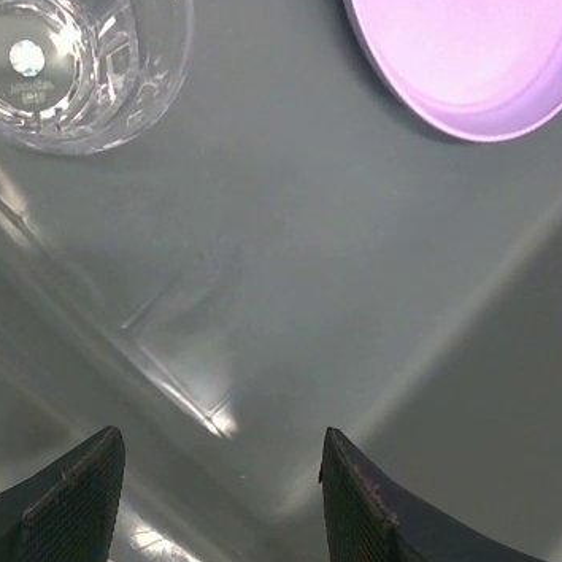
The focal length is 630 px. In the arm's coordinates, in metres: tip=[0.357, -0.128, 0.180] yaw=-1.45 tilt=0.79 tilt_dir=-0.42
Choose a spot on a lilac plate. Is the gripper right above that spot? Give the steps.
Lilac plate: at (486, 56)
Where the gripper would land: (75, 336)
Error right in the image ≈ 0.234 m
Error up in the image ≈ 0.143 m
Image right, in the arm's axes = (cos(yaw), sin(yaw)) = (cos(-1.45), sin(-1.45)) = (0.121, -0.993)
Image up, in the arm's axes = (-sin(yaw), cos(yaw)) = (0.993, 0.121)
Move = error right × image right + error up × image up = 0.234 × (0.121, -0.993) + 0.143 × (0.993, 0.121) = (0.170, -0.215) m
Goal = tip + move = (0.357, -0.128) + (0.170, -0.215) = (0.527, -0.343) m
Length of the move = √(0.170² + (-0.215)²) = 0.274 m
Lined up (within 0.02 m)? 0.274 ≥ 0.02, so no
